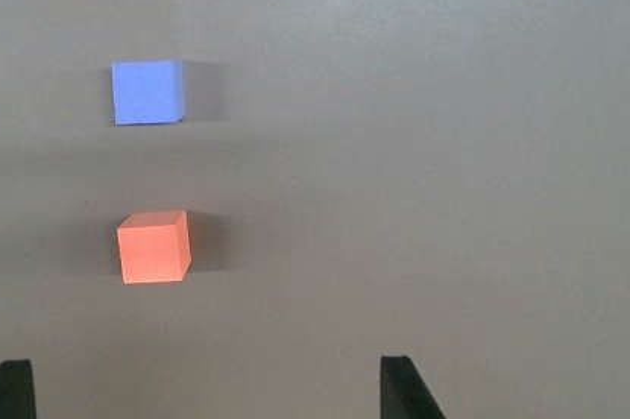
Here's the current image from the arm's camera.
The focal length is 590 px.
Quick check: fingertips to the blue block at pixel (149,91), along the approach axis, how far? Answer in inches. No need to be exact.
~17in
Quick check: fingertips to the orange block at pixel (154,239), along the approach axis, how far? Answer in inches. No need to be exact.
~17in
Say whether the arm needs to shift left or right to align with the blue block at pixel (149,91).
left
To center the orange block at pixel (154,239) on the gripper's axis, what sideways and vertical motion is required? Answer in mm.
left 80mm, then down 78mm
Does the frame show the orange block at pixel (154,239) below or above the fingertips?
above
